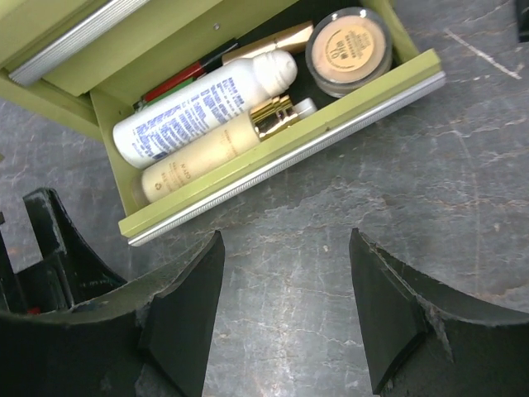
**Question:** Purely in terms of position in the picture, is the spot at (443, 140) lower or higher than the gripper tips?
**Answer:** In the picture, the spot at (443, 140) appears higher than the gripper tips.

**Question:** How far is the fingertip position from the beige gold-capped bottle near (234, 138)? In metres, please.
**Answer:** Around 0.130 metres to the beige gold-capped bottle near (234, 138).

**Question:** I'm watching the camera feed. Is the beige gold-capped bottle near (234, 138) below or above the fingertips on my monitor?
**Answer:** In the photo, the beige gold-capped bottle near (234, 138) is above the fingertips.

